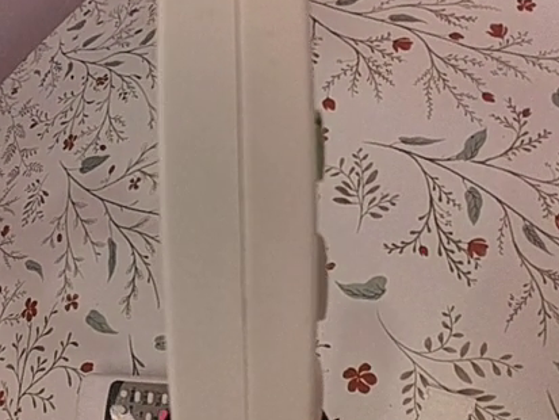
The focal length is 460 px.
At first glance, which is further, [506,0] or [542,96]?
[506,0]

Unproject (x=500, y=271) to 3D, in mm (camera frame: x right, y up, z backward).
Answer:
(118, -34, -228)

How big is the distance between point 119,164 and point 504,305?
0.979 feet

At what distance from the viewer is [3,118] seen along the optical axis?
47.2 cm

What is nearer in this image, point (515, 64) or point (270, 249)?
point (270, 249)

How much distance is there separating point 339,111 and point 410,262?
119 millimetres

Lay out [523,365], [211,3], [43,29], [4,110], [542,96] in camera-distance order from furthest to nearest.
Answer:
[43,29], [4,110], [542,96], [523,365], [211,3]

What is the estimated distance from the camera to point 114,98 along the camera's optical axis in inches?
16.04

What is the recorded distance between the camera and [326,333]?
0.25 meters

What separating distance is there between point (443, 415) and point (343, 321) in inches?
2.93

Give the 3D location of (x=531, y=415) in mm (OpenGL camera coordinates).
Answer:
(124, -101, -190)

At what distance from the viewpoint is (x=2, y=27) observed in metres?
0.52

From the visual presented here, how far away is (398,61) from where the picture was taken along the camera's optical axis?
0.31m

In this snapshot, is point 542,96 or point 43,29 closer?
point 542,96

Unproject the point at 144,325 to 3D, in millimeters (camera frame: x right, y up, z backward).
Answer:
(-86, -76, -284)

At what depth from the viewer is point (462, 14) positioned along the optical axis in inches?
12.36

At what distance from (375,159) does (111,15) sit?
0.39 metres

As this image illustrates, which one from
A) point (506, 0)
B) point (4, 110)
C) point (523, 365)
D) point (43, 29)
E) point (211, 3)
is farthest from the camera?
point (43, 29)

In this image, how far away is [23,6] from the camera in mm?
525

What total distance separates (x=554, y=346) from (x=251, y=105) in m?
0.22

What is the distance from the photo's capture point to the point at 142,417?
0.774 ft

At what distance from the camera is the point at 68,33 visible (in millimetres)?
513

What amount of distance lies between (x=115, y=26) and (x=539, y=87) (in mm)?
436
